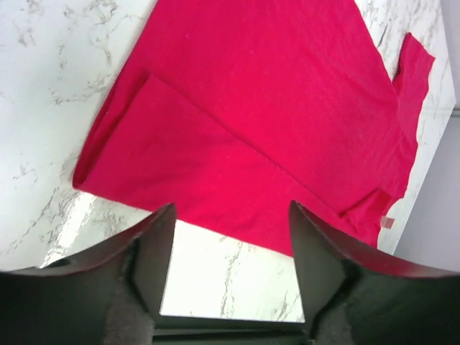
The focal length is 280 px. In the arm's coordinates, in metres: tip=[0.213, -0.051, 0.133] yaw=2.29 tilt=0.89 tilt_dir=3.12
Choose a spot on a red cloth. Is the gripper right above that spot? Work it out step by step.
Red cloth: pixel (245, 107)
Where the gripper would land: (140, 167)
Gap right in the image: about 0.121 m
Gap up in the image: about 0.046 m
Image right, in the arm's axes = (cos(yaw), sin(yaw)) = (cos(2.29), sin(2.29)) = (-0.659, 0.752)
Image up, in the arm's axes = (-sin(yaw), cos(yaw)) = (-0.752, -0.659)
Move = gap right * image right + gap up * image up = 0.121 * (-0.659, 0.752) + 0.046 * (-0.752, -0.659) = (-0.114, 0.061) m
Target = tip + move = (0.213, -0.051) + (-0.114, 0.061) = (0.099, 0.010) m
Distance to move = sqrt((-0.114)^2 + 0.061^2) = 0.129 m
Lined up (within 0.02 m)? 0.129 >= 0.02, so no
